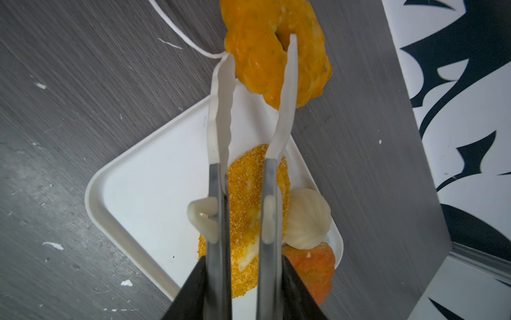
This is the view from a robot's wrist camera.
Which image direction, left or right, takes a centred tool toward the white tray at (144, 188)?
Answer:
Left
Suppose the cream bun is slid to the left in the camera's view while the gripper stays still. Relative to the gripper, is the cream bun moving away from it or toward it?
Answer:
Toward it
